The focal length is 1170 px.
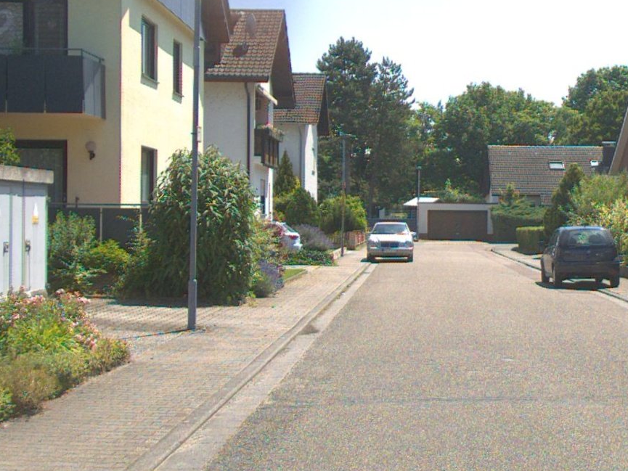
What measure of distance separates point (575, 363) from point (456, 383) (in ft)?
6.49

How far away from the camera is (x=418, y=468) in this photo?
7.17 m

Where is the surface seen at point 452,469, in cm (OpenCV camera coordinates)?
(84, 136, 710)

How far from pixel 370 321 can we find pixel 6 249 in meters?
5.49

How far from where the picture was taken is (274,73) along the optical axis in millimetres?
51910

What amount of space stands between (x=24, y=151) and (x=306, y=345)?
780 cm

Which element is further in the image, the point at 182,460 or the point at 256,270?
the point at 256,270

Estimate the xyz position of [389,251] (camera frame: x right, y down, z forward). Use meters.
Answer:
(2.83, 0.58, 43.95)

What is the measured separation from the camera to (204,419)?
9.32 meters

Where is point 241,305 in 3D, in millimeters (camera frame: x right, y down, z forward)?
(-1215, 1137, 20215)

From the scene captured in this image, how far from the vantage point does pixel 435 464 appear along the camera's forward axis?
24.1 feet

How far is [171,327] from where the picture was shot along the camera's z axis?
16.5 m

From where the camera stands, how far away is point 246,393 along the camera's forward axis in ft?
36.0

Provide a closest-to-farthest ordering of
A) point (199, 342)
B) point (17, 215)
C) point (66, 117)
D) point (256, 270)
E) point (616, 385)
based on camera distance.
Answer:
point (616, 385), point (199, 342), point (17, 215), point (256, 270), point (66, 117)

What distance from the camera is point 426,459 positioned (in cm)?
744

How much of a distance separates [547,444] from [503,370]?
4073mm

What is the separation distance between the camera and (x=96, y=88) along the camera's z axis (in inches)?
959

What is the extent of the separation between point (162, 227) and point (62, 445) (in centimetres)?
1264

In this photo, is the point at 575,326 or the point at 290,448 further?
the point at 575,326

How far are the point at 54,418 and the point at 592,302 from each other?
14.5m

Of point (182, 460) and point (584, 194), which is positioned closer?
point (182, 460)

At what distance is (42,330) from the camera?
11343mm

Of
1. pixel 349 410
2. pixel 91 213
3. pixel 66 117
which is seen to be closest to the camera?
pixel 349 410
